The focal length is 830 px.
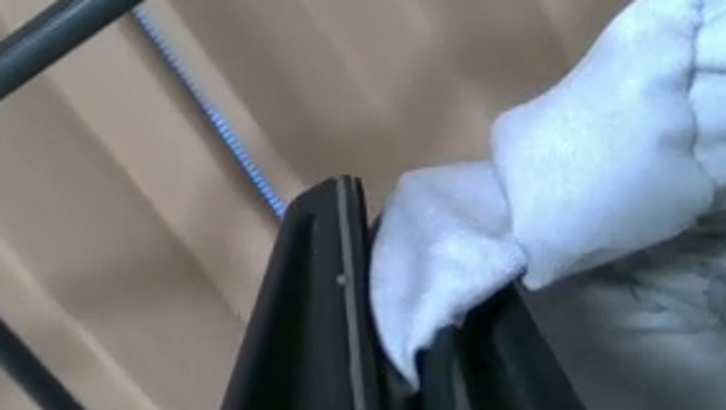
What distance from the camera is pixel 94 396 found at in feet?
2.512

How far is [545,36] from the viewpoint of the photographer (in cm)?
59.0

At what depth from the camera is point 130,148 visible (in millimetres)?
619

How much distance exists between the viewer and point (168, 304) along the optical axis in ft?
2.332

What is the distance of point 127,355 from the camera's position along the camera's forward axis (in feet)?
2.418

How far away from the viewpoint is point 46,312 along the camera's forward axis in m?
0.710

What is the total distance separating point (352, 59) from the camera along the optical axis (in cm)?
59.4

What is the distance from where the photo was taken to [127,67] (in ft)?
1.921

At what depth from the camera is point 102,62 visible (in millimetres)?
586

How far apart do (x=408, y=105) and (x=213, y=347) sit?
0.293 m

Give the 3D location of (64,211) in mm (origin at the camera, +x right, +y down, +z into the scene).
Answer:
(-243, 5, 657)

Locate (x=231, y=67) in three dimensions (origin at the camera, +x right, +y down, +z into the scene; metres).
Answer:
(-0.094, -0.098, 0.586)

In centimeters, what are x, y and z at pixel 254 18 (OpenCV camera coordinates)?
(-7.6, -12.8, 57.1)
